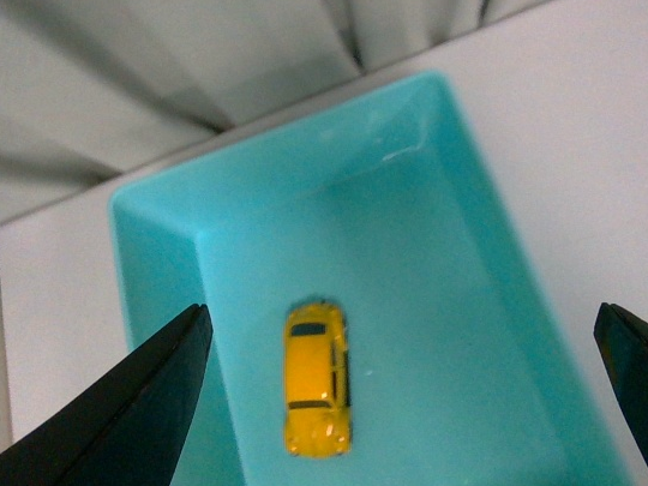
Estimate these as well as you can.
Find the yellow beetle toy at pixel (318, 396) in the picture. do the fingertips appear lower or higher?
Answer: higher
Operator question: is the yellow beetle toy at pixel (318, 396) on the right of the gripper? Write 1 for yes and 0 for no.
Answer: 0
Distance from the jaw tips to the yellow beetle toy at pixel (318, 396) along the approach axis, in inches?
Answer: 5.3 in
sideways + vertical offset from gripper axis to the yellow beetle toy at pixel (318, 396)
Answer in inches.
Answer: left: 1.2 in, down: 7.7 in
